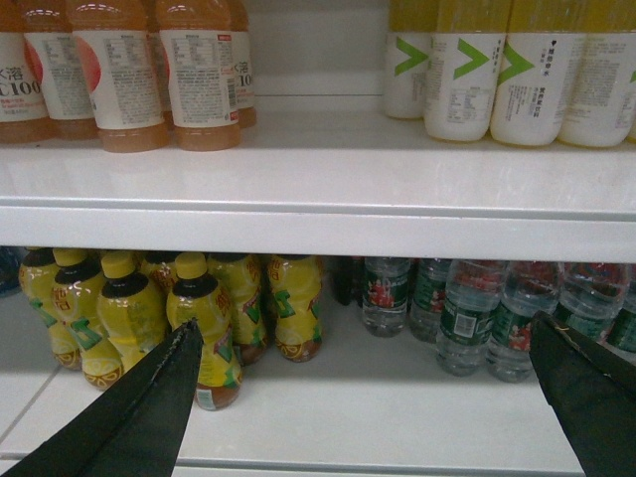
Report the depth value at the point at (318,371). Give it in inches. Close to 21.3 in.
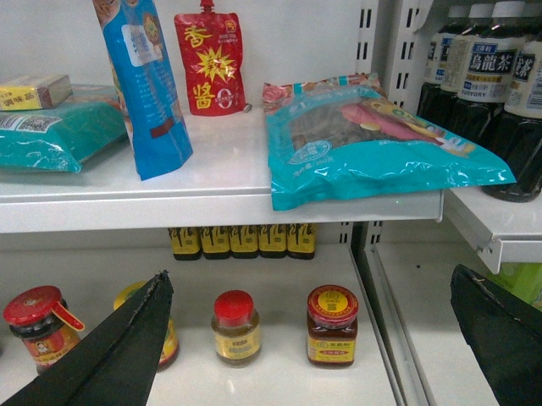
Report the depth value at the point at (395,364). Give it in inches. Close to 20.5 in.
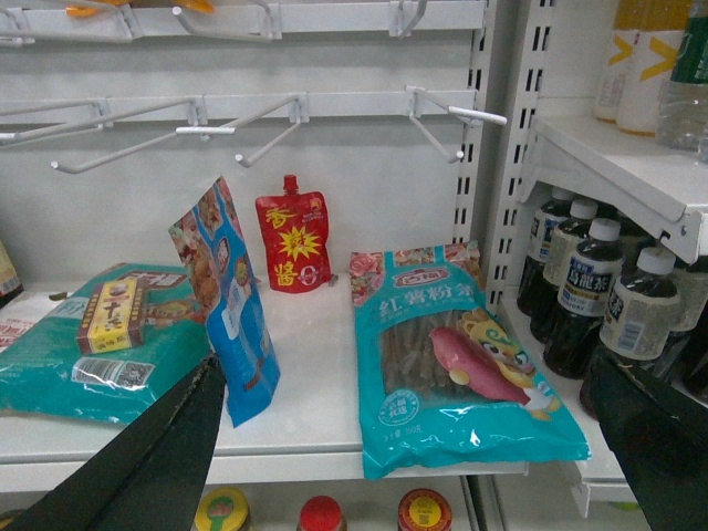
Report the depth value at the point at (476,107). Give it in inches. Close to 23.8 in.
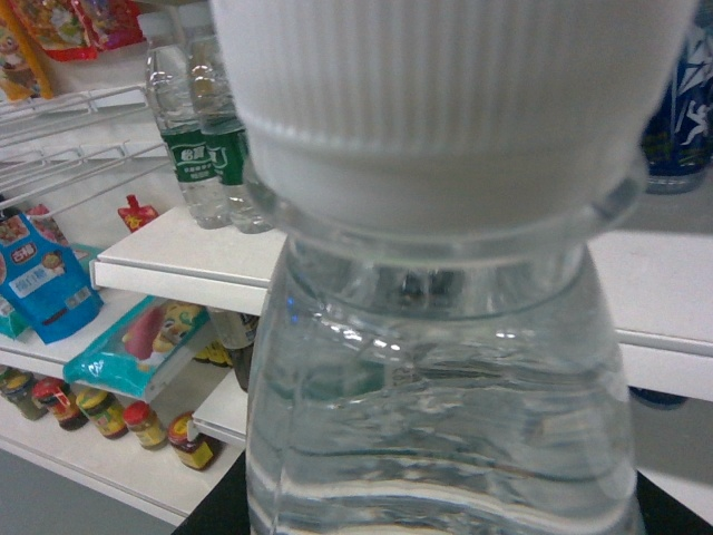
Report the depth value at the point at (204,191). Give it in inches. Close to 20.3 in.
